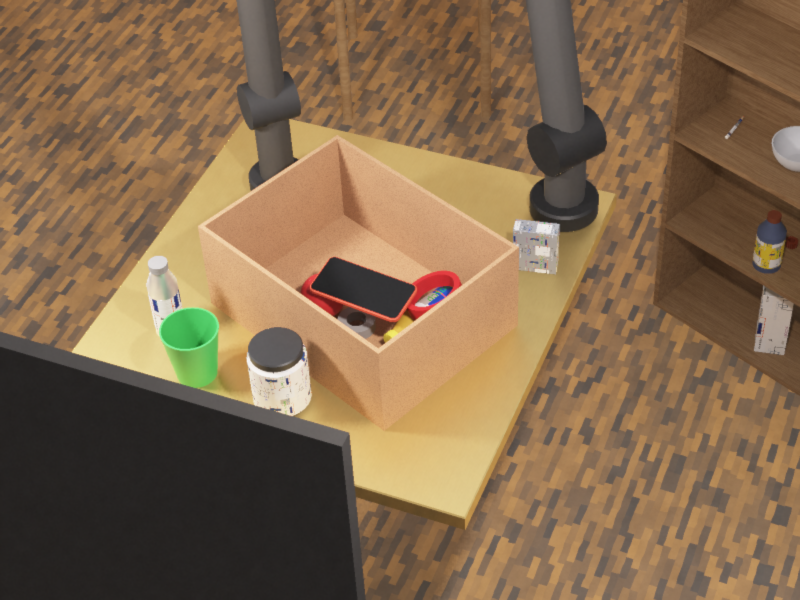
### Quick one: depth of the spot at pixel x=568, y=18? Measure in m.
The photo places the spot at pixel x=568, y=18 at a depth of 2.50m.

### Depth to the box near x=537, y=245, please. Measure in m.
Measured from the camera, the box near x=537, y=245 is 2.61m away.

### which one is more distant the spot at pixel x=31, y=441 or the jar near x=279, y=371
Comparing the jar near x=279, y=371 and the spot at pixel x=31, y=441, the more distant object is the jar near x=279, y=371.

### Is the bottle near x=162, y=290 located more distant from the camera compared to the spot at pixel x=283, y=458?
yep

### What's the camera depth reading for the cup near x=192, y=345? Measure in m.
The cup near x=192, y=345 appears at a camera distance of 2.52m.

